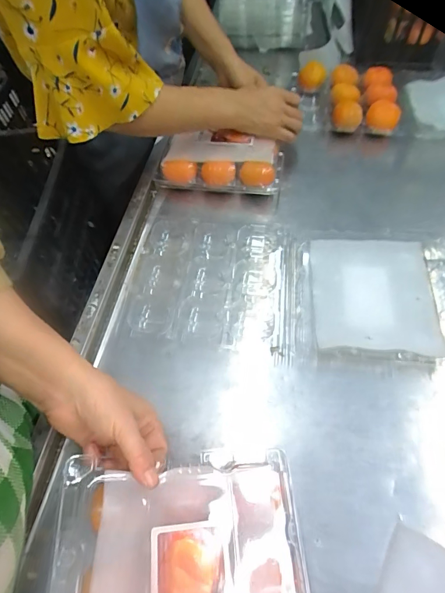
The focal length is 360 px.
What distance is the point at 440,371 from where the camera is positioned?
413 millimetres

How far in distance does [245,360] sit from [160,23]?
0.535m

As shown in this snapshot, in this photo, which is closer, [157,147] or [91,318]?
[91,318]

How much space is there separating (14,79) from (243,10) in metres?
0.664

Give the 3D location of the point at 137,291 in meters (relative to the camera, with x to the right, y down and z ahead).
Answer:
(-0.112, -0.006, 0.470)

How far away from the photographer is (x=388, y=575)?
0.327 m

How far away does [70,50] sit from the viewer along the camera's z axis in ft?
1.324

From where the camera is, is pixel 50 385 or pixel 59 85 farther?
pixel 59 85

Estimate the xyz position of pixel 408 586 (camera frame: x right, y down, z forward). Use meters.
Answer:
(0.166, 0.259, 0.320)

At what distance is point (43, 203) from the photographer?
1.817 feet

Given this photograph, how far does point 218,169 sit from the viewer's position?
57.6 cm

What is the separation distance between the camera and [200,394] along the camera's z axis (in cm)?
42.8

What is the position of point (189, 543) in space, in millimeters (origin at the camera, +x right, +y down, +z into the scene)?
(-26, 195, 282)

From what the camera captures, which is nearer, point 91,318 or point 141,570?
point 141,570

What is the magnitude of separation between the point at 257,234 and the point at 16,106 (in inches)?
47.74

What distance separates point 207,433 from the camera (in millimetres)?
402

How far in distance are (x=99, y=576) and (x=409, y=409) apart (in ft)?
1.124

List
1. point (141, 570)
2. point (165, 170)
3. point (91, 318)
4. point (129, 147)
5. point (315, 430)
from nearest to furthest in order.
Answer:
point (141, 570) < point (315, 430) < point (91, 318) < point (165, 170) < point (129, 147)

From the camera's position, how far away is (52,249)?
57.2 centimetres

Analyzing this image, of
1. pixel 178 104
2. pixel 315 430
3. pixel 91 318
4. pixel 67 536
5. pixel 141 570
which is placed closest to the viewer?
pixel 141 570

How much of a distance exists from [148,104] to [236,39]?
57.6 centimetres

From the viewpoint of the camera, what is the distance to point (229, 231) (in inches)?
21.29

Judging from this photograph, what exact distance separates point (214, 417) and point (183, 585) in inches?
6.47
